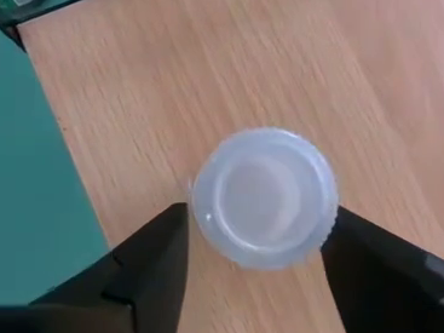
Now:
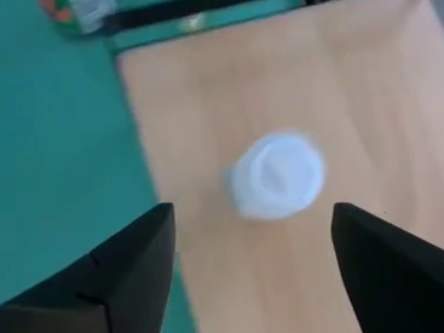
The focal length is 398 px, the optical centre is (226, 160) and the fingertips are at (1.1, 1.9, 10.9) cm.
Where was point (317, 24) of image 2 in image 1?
out of view
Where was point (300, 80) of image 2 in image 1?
[288, 31]
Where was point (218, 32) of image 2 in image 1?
out of view
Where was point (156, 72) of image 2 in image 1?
[78, 44]
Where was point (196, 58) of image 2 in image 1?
[134, 17]
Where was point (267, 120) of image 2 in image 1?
[246, 96]
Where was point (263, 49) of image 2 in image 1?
out of view
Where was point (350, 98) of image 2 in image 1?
[363, 50]
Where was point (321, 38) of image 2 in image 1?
out of view
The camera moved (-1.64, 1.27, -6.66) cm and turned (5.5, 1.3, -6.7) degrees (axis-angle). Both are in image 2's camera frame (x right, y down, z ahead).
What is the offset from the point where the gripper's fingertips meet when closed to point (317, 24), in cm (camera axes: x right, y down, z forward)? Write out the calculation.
In image 1: out of view, so can't triangulate
Depth by eye ≈ 23.1 cm
Right of the camera = (x - centre x) * depth / focal length = (317 - 226) * 23.1 / 398 = 5.3 cm
Down from the camera = (y - centre y) * depth / focal length = (24 - 160) * 23.1 / 398 = -7.9 cm
Offset = (right, down, depth) - fingertips = (5.3, -7.9, 23.1) - (1.1, 1.9, 10.9) = (4.2, -9.8, 12.2) cm
Would closing now pinch that exact spot? no
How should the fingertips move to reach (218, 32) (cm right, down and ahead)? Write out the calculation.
In image 1: out of view, so can't triangulate
Depth by eye ≈ 22.6 cm
Right of the camera = (x - centre x) * depth / focal length = (218 - 226) * 22.6 / 398 = -0.5 cm
Down from the camera = (y - centre y) * depth / focal length = (32 - 160) * 22.6 / 398 = -7.3 cm
Offset = (right, down, depth) - fingertips = (-0.5, -7.3, 22.6) - (1.1, 1.9, 10.9) = (-1.6, -9.2, 11.7) cm
Would closing now pinch that exact spot? no
